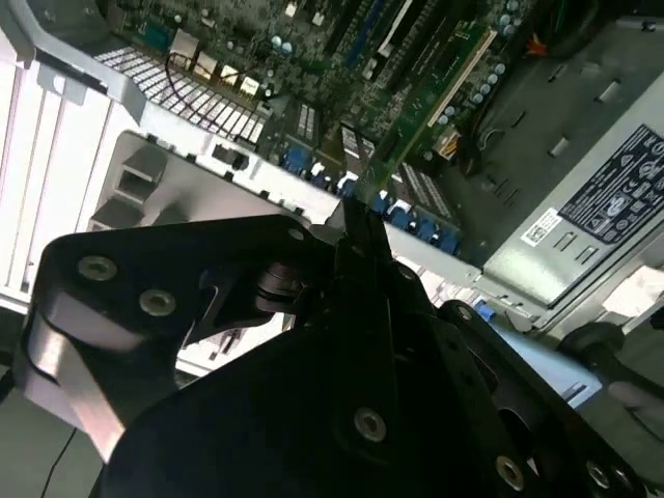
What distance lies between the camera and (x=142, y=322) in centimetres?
7.0

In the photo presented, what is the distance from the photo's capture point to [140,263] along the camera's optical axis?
0.08m

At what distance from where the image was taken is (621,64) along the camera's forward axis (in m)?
0.24

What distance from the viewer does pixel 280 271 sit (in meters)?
0.11

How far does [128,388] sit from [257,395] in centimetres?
2.2

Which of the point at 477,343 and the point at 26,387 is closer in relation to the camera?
the point at 26,387

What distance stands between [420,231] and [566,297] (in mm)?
111

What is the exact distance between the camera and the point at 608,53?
25.1 centimetres

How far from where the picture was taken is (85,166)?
407mm

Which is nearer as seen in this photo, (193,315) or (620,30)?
(193,315)

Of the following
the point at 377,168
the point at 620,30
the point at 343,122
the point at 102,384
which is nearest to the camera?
the point at 102,384

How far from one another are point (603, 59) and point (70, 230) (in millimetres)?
505

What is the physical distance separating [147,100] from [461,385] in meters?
0.20

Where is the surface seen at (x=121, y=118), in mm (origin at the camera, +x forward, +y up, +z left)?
(381, 119, 195)

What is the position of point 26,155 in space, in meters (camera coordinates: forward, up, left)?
(0.400, 0.089, 0.299)

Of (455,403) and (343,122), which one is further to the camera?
(343,122)

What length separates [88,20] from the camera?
0.858ft

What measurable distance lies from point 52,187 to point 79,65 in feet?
0.85

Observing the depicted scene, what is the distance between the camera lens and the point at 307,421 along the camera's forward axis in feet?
0.22

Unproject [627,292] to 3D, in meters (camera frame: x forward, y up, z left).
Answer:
(0.487, -0.055, -0.355)

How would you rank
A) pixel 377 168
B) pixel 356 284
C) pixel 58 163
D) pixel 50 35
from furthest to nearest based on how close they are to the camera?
pixel 58 163 → pixel 50 35 → pixel 377 168 → pixel 356 284

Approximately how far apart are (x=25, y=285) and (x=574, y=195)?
574 mm

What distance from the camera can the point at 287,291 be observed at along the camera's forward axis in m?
0.12
